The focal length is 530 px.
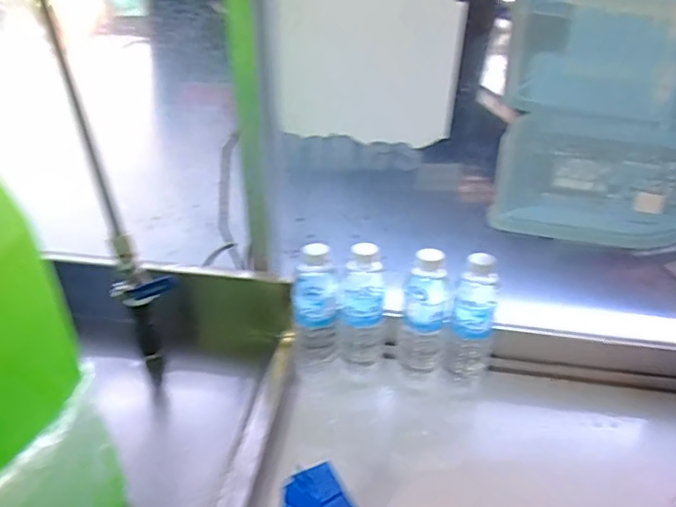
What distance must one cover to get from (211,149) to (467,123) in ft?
1.118

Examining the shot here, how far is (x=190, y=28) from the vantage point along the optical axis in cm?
65.4

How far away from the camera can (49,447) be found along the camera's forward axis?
37.3cm

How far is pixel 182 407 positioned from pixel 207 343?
0.370 ft

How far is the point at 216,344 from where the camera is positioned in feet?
2.661

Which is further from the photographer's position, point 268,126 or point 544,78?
point 268,126

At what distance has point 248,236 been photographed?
758mm

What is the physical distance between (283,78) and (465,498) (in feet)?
1.875

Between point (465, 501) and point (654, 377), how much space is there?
1.123 ft

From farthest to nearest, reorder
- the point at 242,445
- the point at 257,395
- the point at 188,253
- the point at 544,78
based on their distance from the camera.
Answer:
the point at 188,253, the point at 257,395, the point at 242,445, the point at 544,78

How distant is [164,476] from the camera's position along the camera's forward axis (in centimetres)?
60.4

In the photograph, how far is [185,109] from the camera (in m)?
0.716

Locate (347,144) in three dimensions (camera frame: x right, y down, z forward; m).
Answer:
(0.012, -0.135, 0.659)

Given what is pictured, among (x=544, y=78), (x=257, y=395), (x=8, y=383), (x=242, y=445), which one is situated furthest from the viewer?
(x=257, y=395)

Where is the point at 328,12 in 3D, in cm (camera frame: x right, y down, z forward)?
(-1.1, -28.3, 62.6)

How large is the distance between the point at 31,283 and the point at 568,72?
1.774 feet

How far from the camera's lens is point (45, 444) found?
0.373 metres

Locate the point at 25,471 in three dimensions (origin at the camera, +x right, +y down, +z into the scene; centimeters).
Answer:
(-20.4, 14.2, 34.7)

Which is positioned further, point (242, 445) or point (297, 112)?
point (297, 112)

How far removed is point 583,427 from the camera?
717mm

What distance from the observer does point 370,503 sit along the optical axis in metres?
0.604

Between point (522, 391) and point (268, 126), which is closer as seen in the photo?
point (268, 126)

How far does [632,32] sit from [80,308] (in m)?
0.744
